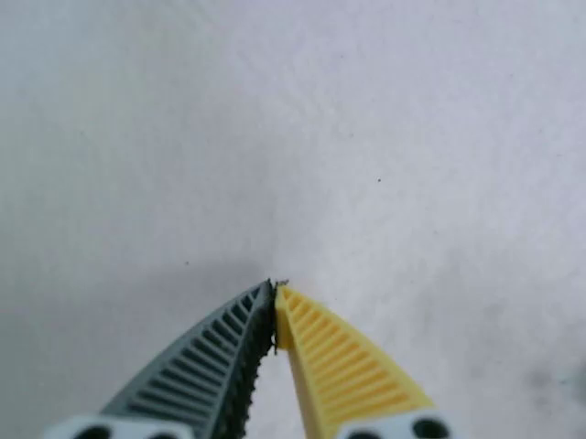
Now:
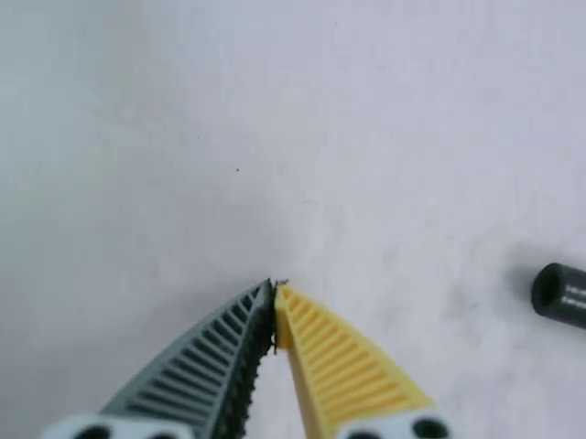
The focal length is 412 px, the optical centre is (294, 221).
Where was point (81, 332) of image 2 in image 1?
[177, 285]
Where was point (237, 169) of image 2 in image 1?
[373, 179]
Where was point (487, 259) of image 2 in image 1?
[574, 340]
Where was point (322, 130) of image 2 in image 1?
[463, 169]
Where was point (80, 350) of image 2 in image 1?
[170, 302]
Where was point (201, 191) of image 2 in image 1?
[333, 188]
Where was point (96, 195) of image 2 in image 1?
[232, 157]
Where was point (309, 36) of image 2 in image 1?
[478, 77]
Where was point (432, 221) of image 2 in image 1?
[537, 289]
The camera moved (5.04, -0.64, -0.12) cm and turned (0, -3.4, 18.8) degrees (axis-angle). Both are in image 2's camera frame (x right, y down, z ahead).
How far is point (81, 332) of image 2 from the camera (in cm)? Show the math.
Match in image 1: (177, 285)
Lens distortion: small
Without the rotation = (177, 285) rotated by (0, 3.4, -18.8) degrees = (229, 314)
Disparity in x = 229 − 81 = 148 px
Pixels from centre = 229 − 294 = -65 px
Depth = (focal length × move right − pixels from centre × move ahead) / disparity = (412 × 5.04 − (-65) × (-0.12)) / 148 = (2076.48 − 7.8) / 148 = 2068.68 / 148 = 14.0 cm
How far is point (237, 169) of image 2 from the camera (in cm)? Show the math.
Match in image 1: (373, 179)
Lens distortion: small
Without the rotation = (373, 179) rotated by (0, 3.4, -18.8) degrees = (380, 151)
Disparity in x = 380 − 237 = 143 px
Pixels from centre = 380 − 294 = 86 px
Depth = (focal length × move right − pixels from centre × move ahead) / disparity = (412 × 5.04 − 86 × (-0.12)) / 143 = (2076.48 − (-10.32)) / 143 = 2086.8 / 143 = 14.6 cm
